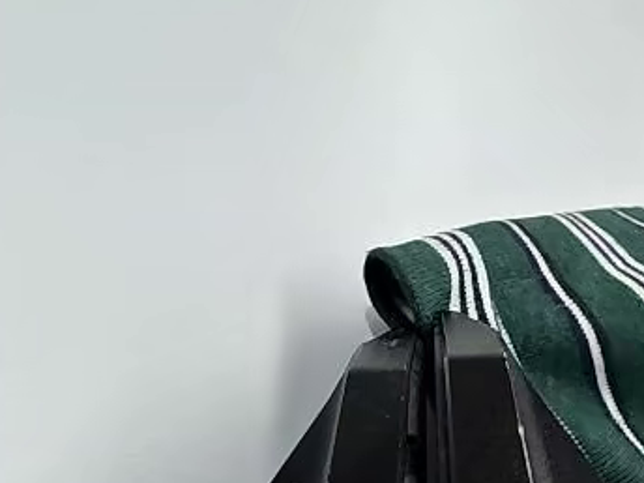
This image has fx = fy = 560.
(1) So how far away from us is the spot at pixel (334, 422) in this picture (cm)?
Solution: 6.7cm
(2) If you measured straight from the spot at pixel (586, 255) to the spot at pixel (611, 351) with a ruler, what would you get (cm)?
Solution: 2.5cm
(3) Which one is less deep in the scene, the spot at pixel (60, 478) or the spot at pixel (377, 433)?
Solution: the spot at pixel (377, 433)
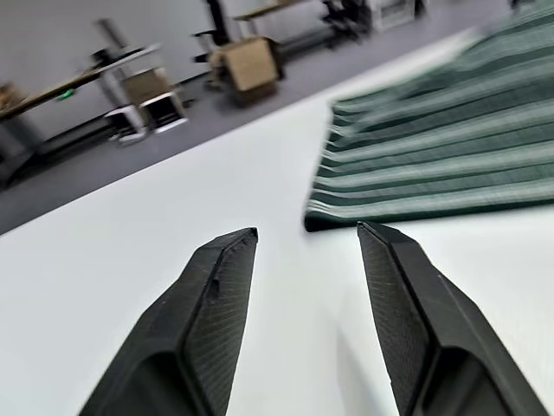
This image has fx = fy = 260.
(4) So how far away from us is the spot at pixel (402, 308) in this picture (cm)?
Solution: 6.1cm
(5) If you measured straight from the spot at pixel (198, 273) to the spot at pixel (520, 374) with a ruler, what would you get (cm)?
Solution: 6.9cm
(6) Which one is less deep in the scene, the spot at pixel (198, 273) or the spot at pixel (396, 210)?
Solution: the spot at pixel (198, 273)
